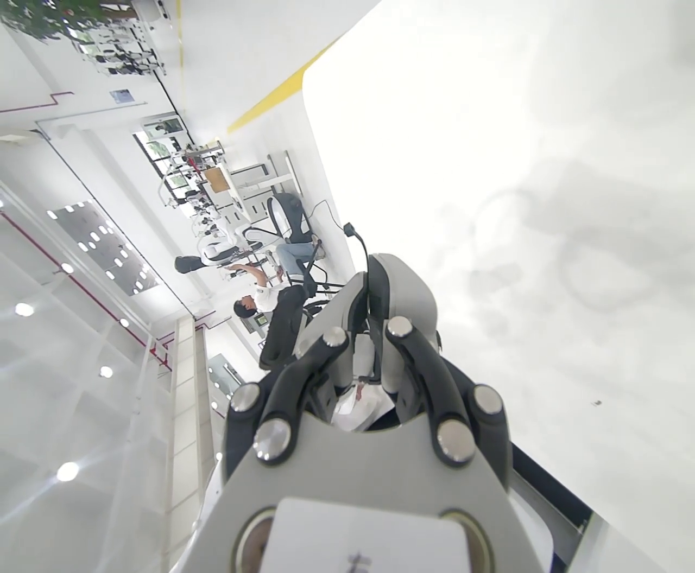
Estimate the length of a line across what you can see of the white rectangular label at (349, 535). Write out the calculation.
Physical size ≈ 3.5 cm
Opposite edges: (269, 535), (466, 535)
Size in the image = 466 - 269 = 197 px
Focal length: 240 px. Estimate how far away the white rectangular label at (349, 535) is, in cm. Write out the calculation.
Distance from the camera = focal length · physical size / size in the image = 240 · 3.5 / 197 = 4.3 cm
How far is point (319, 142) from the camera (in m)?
0.45
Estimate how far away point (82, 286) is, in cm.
455.1
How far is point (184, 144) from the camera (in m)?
5.29
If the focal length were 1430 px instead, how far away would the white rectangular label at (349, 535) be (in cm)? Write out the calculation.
Distance from the camera = focal length · physical size / size in the image = 1430 · 3.5 / 197 = 25.4 cm
